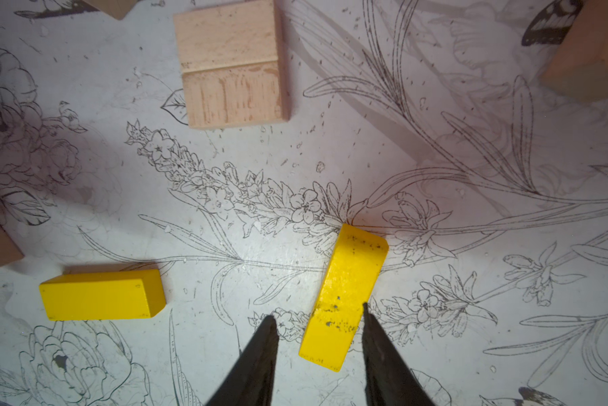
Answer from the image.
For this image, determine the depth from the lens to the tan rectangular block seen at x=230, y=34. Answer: 12.6 cm
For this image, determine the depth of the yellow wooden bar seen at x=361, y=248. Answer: 13.7 cm
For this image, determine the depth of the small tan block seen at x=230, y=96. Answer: 13.2 cm
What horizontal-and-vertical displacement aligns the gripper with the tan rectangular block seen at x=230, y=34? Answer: 5.1 cm left, 10.7 cm up
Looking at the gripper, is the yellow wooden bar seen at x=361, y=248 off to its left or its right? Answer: Right
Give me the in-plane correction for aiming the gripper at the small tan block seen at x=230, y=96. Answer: 5.3 cm left, 7.8 cm up
